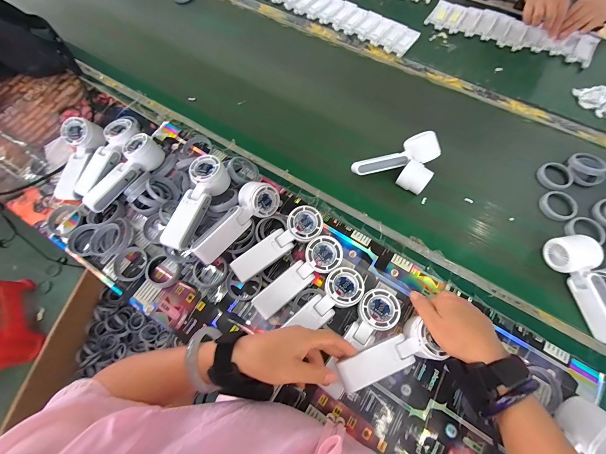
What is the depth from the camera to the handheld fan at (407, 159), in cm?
52.1
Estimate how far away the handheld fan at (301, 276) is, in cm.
43.3
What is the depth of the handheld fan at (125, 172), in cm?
53.0
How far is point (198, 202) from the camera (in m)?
0.44
